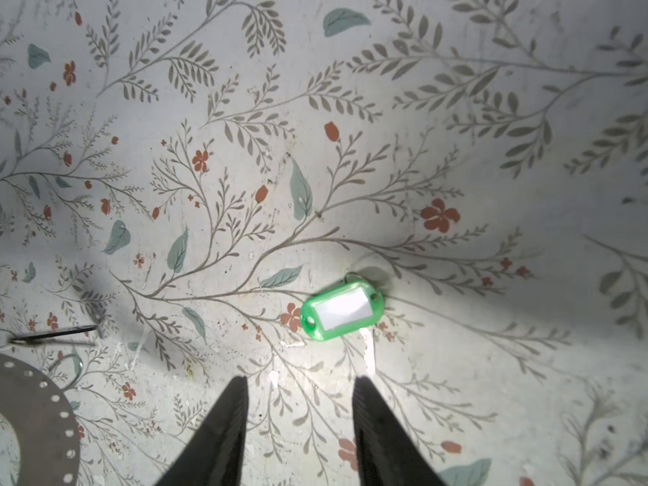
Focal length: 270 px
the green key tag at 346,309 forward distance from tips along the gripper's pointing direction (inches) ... 1.8
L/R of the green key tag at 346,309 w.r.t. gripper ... right
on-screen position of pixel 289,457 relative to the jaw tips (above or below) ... below
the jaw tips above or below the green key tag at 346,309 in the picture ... below
